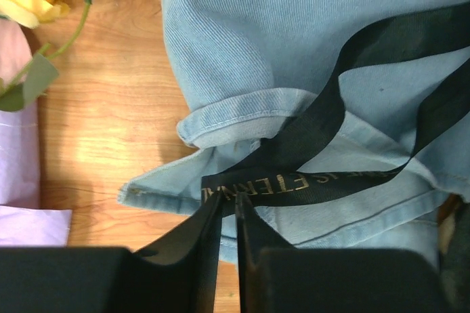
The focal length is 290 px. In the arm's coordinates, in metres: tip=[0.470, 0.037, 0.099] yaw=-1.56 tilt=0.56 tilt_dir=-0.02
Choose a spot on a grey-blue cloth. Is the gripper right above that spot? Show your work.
Grey-blue cloth: pixel (241, 61)
Where the gripper would land: (231, 157)
Gap right in the image ≈ 0.006 m
Gap up in the image ≈ 0.067 m
Image right, in the arm's axes = (cos(yaw), sin(yaw)) = (cos(-1.56), sin(-1.56)) = (0.011, -1.000)
Image up, in the arm's axes = (-sin(yaw), cos(yaw)) = (1.000, 0.011)
Move = gap right × image right + gap up × image up = 0.006 × (0.011, -1.000) + 0.067 × (1.000, 0.011) = (0.067, -0.005) m
New position = tip + move = (0.470, 0.037) + (0.067, -0.005) = (0.537, 0.032) m
Length of the move = √(0.067² + (-0.005)²) = 0.067 m
Lined up (within 0.02 m)? 0.067 ≥ 0.02, so no
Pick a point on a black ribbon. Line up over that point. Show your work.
Black ribbon: pixel (315, 129)
Where the gripper would land: (231, 157)
Gap right in the image ≈ 0.040 m
Gap up in the image ≈ 0.037 m
Image right, in the arm's axes = (cos(yaw), sin(yaw)) = (cos(-1.56), sin(-1.56)) = (0.011, -1.000)
Image up, in the arm's axes = (-sin(yaw), cos(yaw)) = (1.000, 0.011)
Move = gap right × image right + gap up × image up = 0.040 × (0.011, -1.000) + 0.037 × (1.000, 0.011) = (0.037, -0.040) m
New position = tip + move = (0.470, 0.037) + (0.037, -0.040) = (0.507, -0.003) m
Length of the move = √(0.037² + (-0.040)²) = 0.054 m
Lined up before the move (within 0.02 m)? 0.054 ≥ 0.02, so no
